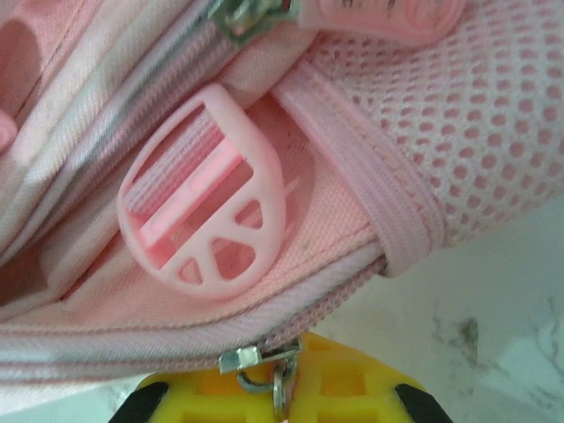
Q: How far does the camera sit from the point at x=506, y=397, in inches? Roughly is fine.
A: about 4 inches
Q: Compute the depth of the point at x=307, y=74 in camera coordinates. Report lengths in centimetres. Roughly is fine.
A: about 7 centimetres
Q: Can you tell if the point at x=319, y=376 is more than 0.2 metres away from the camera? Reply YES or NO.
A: NO
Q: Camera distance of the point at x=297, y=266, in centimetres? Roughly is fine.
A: about 6 centimetres
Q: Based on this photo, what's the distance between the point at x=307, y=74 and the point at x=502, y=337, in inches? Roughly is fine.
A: about 4 inches
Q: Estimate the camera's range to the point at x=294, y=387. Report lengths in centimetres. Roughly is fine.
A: about 6 centimetres
